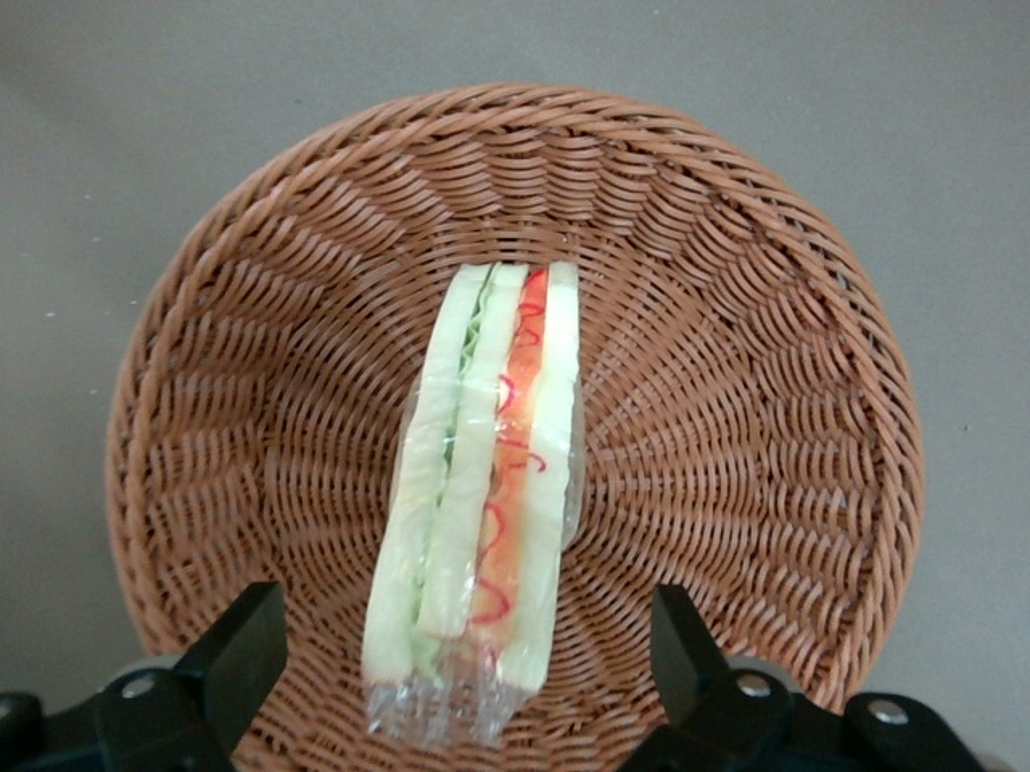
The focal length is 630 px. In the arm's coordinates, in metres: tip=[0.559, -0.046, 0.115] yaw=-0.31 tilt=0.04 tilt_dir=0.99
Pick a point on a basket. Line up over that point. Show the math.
Basket: pixel (757, 402)
Where the gripper would land: (473, 594)
Offset right in the image ≈ 0.114 m
Offset up in the image ≈ 0.034 m
Image right, in the arm's axes = (cos(yaw), sin(yaw)) = (cos(-0.31), sin(-0.31)) = (0.952, -0.305)
Image up, in the arm's axes = (-sin(yaw), cos(yaw)) = (0.305, 0.952)
Move = offset right × image right + offset up × image up = 0.114 × (0.952, -0.305) + 0.034 × (0.305, 0.952) = (0.119, -0.002) m
Target = tip + move = (0.559, -0.046) + (0.119, -0.002) = (0.678, -0.048) m
Length of the move = √(0.119² + (-0.002)²) = 0.119 m
Lined up before moving (within 0.02 m)? 0.119 ≥ 0.02, so no
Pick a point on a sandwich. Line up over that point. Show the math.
Sandwich: pixel (480, 517)
Where the gripper would land: (473, 594)
Offset right in the image ≈ 0.002 m
Offset up in the image ≈ 0.017 m
Image right, in the arm's axes = (cos(yaw), sin(yaw)) = (cos(-0.31), sin(-0.31)) = (0.952, -0.305)
Image up, in the arm's axes = (-sin(yaw), cos(yaw)) = (0.305, 0.952)
Move = offset right × image right + offset up × image up = 0.002 × (0.952, -0.305) + 0.017 × (0.305, 0.952) = (0.007, 0.016) m
Target = tip + move = (0.559, -0.046) + (0.007, 0.016) = (0.566, -0.030) m
Length of the move = √(0.007² + 0.016²) = 0.017 m
Lined up before moving (within 0.02 m)? 0.017 < 0.02, so yes
